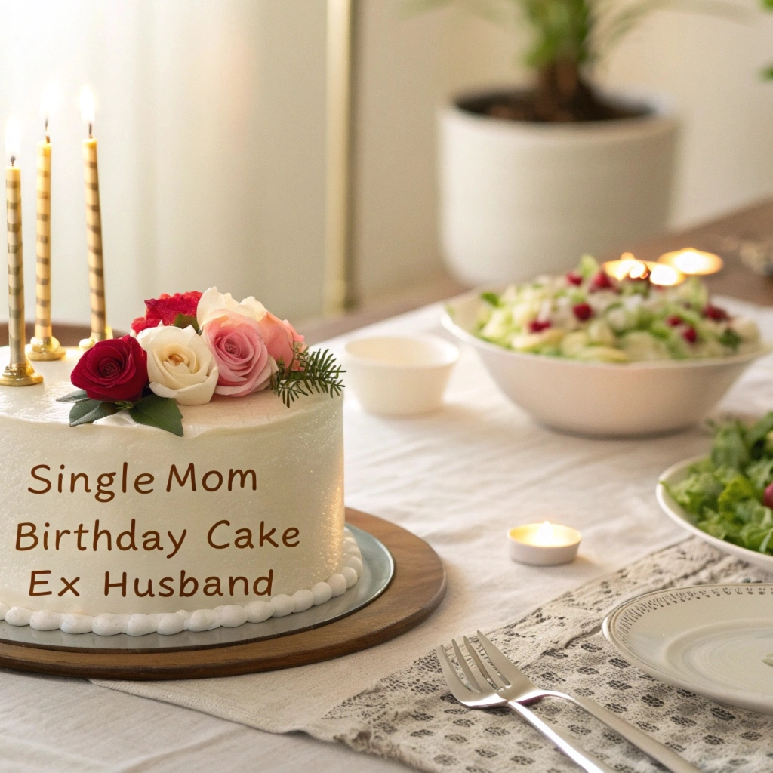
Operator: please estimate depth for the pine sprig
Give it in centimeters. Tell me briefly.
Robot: 97.8 cm or so.
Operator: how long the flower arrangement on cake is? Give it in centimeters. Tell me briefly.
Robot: About 13.5 cm, I think.
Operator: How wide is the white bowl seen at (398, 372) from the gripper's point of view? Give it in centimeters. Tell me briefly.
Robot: 8.0 cm or so.
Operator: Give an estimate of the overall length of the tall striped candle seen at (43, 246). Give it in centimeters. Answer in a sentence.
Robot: That's around 14.8 cm.
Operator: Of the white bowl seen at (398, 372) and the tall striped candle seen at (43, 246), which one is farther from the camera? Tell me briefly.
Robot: The white bowl, by depth.
